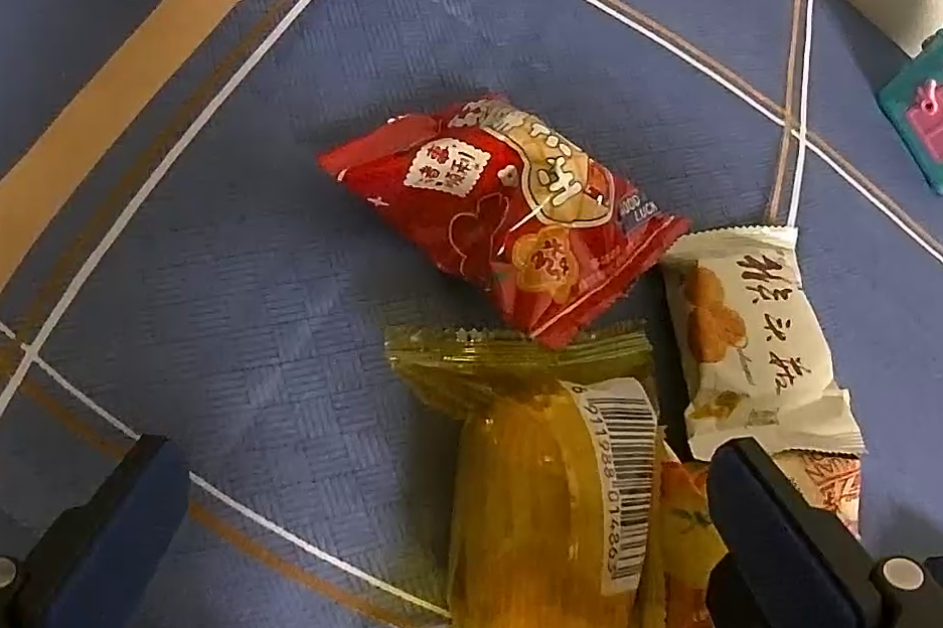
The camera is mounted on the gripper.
Someone facing the camera is told to glance toward the white biscuit packet at (755, 350). With 12 o'clock straight ahead, should they glance nearer 9 o'clock or 3 o'clock?
9 o'clock
Suppose the image is mirrored across its horizontal midline. Is the orange chip bag at (830, 481) then left or right of centre?
right
Relative to the white biscuit packet at (755, 350), is steering to the right a move away from or toward it?
toward
